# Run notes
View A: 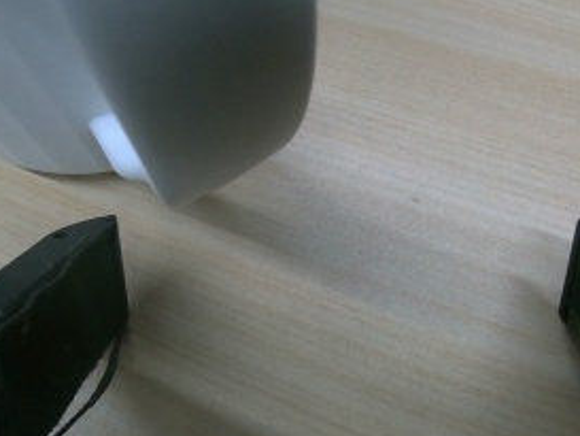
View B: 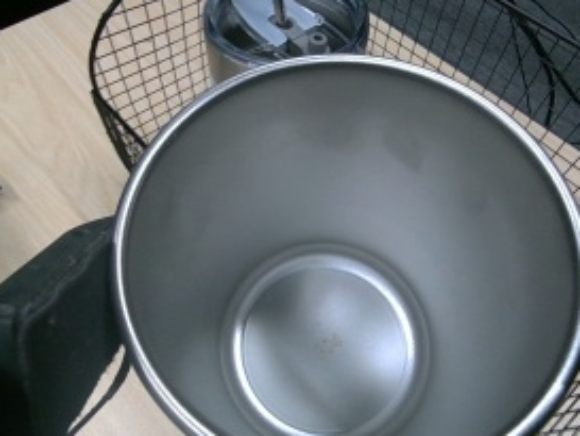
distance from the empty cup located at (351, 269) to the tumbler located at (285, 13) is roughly 16.3 cm
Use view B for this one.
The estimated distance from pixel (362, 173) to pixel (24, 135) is 39.3 cm.
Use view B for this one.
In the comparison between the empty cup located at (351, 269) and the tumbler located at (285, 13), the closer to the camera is the empty cup.
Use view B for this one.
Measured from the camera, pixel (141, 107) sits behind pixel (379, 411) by 32.0 cm.
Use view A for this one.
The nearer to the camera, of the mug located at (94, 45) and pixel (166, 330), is the mug located at (94, 45).
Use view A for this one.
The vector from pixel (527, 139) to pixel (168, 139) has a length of 10.4 cm.
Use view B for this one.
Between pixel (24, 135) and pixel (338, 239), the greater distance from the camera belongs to pixel (24, 135).
